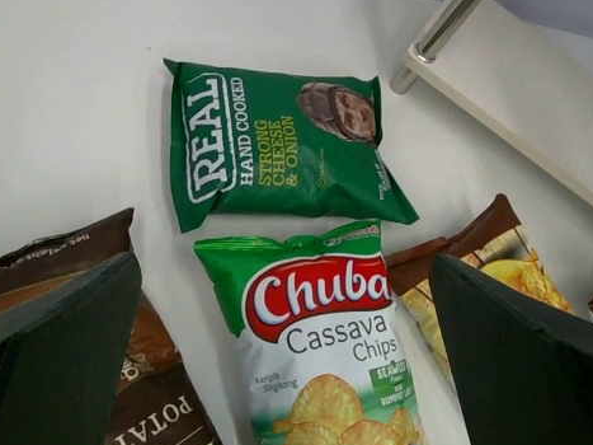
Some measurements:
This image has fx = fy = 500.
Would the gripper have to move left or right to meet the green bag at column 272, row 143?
Left.

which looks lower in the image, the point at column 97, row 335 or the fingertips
The point at column 97, row 335 is lower in the image.

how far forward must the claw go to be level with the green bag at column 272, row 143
That'd be 26.0 cm.

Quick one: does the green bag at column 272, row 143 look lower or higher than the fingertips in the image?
In the image, the green bag at column 272, row 143 appears higher than the fingertips.

